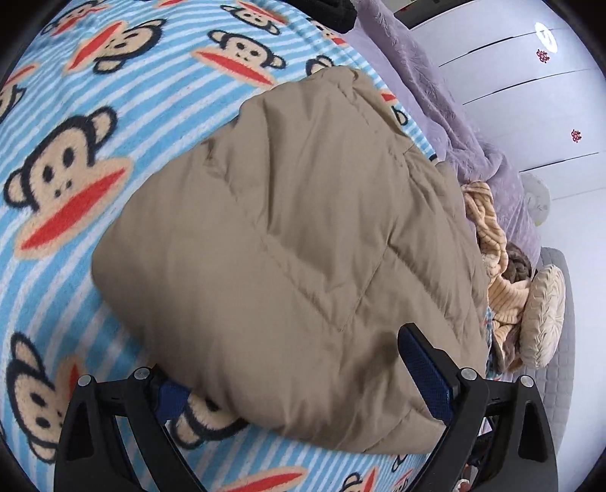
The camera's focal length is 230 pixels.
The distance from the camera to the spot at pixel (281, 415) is 0.089 m.
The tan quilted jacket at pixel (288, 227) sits 0.115 m from the camera.
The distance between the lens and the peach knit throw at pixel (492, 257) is 0.480 m.
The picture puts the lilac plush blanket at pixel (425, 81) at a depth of 0.390 m.
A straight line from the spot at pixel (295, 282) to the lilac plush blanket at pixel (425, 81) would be 0.603 m long.
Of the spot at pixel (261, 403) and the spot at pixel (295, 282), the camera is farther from the spot at pixel (295, 282).
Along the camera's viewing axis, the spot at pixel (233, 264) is 0.093 m out.
